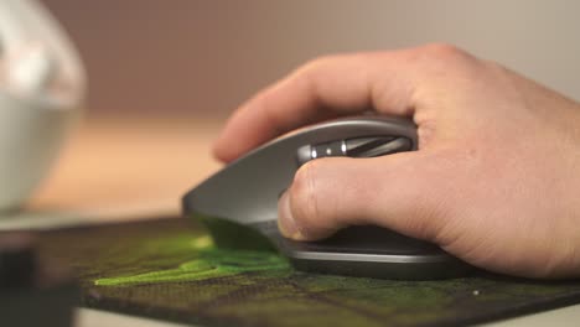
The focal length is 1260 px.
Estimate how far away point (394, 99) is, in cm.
52.6
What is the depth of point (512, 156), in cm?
47.8
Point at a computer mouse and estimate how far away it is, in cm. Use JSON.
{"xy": [274, 172], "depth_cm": 54.2}
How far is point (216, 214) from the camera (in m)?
0.55
